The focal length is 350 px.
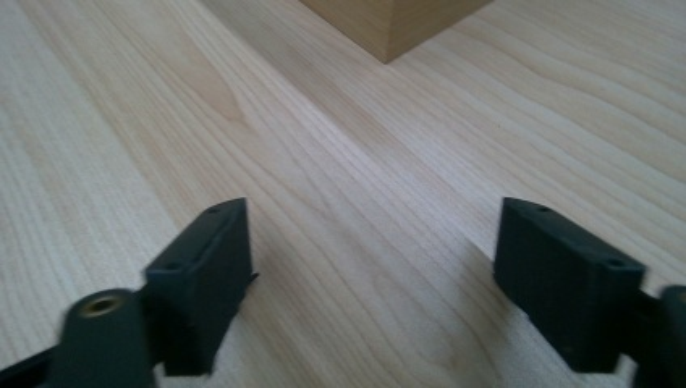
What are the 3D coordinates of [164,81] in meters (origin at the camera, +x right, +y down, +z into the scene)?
(-0.072, -0.046, 0.142)

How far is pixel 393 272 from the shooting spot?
103 millimetres

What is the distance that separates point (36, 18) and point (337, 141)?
0.159 m

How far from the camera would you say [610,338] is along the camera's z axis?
0.197ft

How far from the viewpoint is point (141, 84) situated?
5.57 inches

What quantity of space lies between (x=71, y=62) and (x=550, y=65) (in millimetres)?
203

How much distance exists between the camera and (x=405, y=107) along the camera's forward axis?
13.5cm

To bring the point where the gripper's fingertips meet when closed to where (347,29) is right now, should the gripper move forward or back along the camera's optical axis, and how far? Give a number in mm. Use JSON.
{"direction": "forward", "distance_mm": 41}

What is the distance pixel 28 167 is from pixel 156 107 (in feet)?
0.153

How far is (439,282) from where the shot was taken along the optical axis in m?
0.102

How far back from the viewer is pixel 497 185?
4.64 inches

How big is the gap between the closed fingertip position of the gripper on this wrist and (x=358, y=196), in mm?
7

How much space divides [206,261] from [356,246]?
52 mm

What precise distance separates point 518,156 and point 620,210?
0.035m

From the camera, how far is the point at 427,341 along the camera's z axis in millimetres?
94

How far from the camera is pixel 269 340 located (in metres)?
0.094

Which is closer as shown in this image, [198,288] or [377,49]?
[198,288]

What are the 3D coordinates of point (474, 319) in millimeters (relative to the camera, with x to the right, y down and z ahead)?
(36, 35, 96)

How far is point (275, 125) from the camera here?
13.1 cm

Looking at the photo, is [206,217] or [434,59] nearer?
[206,217]

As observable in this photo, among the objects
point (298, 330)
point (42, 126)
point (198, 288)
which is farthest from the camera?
point (42, 126)

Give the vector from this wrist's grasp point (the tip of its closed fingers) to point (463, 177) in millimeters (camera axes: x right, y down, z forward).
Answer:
(32, -12, 7)

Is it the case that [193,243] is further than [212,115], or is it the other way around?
[212,115]

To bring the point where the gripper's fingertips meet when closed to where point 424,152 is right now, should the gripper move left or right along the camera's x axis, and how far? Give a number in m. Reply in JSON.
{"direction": "right", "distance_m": 0.020}

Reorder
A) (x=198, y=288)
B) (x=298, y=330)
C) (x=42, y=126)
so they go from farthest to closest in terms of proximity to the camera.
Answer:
(x=42, y=126)
(x=298, y=330)
(x=198, y=288)

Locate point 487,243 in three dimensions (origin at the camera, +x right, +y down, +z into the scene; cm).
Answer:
(4.4, 1.5, 10.7)

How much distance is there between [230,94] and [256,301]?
82 millimetres
